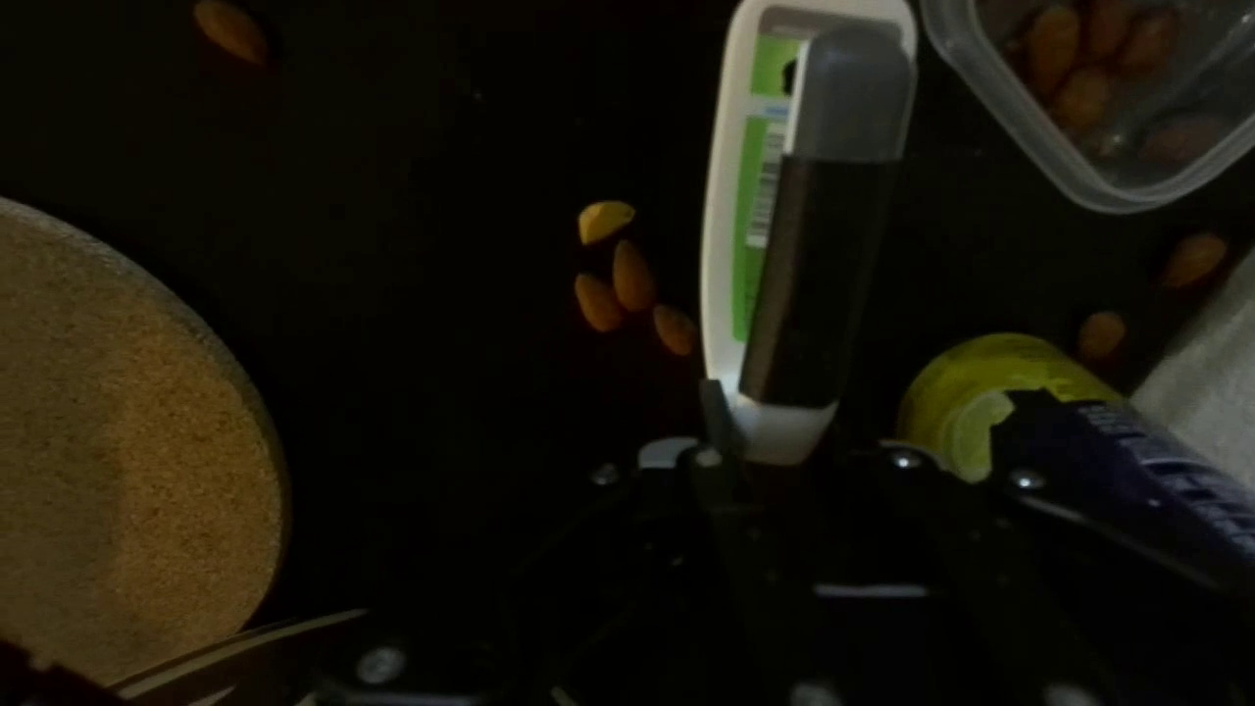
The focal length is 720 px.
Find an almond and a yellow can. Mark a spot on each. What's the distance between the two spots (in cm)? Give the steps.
Almond: pixel (594, 295), depth ~ 20.6 cm
Yellow can: pixel (956, 403), depth ~ 19.5 cm
Difference in the image plane ~ 10.3 cm
Depth difference = 20.6 - 19.5 = 1.1 cm
Total distance = sqrt(difference in the image plane**2 + depth difference**2) = sqrt(10.3**2 + 1.1**2) = 10.4 cm
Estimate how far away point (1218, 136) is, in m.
0.193
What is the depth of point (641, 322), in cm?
21.3
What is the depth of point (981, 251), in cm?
20.7
